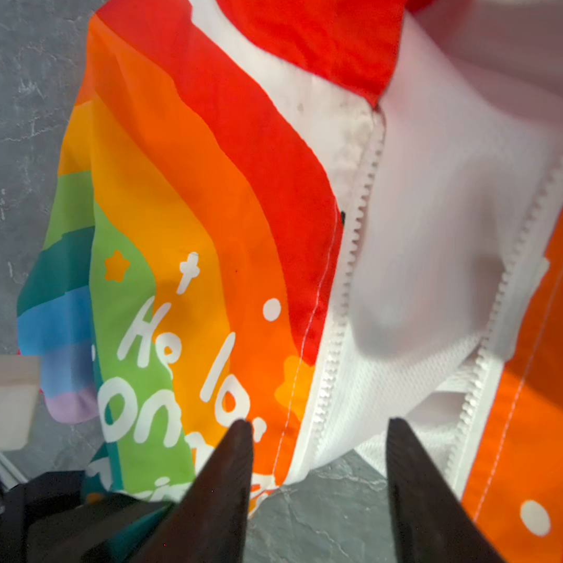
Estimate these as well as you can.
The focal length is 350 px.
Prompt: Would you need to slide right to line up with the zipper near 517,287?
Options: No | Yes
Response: Yes

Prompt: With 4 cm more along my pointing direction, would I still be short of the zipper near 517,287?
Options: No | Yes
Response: No

